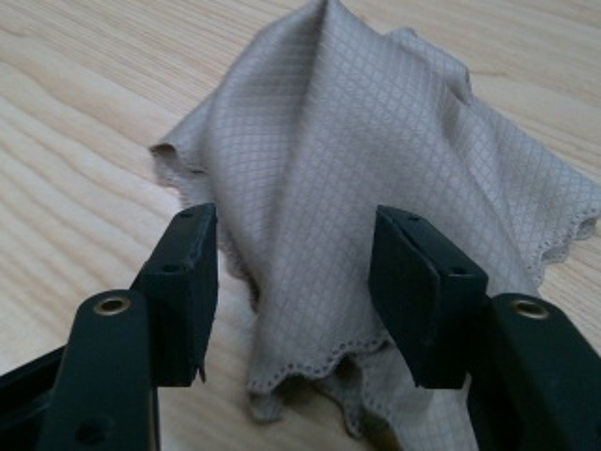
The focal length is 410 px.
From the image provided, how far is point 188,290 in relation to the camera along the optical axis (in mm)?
68

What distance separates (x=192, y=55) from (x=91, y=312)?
0.138 m

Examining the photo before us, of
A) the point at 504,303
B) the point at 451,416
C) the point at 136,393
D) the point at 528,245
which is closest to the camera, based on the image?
the point at 136,393

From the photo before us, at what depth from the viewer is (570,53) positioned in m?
0.191

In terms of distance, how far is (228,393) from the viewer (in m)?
0.108

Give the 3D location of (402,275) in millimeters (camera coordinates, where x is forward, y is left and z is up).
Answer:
(83, -20, -10)

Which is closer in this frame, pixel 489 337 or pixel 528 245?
pixel 489 337

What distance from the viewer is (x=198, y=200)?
0.126m

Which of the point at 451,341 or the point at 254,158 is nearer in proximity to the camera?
the point at 451,341

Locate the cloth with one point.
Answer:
[352, 141]

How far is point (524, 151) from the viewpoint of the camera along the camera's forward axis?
0.139 m

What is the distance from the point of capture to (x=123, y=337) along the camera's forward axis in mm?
58

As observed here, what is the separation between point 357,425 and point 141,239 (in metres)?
0.082

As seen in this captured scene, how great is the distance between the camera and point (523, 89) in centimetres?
17.7

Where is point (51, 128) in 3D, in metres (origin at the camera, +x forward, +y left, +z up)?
(0.144, 0.093, 0.036)

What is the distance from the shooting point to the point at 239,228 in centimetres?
11.4

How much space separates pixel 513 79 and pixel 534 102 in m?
0.014

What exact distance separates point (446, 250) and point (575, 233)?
89mm
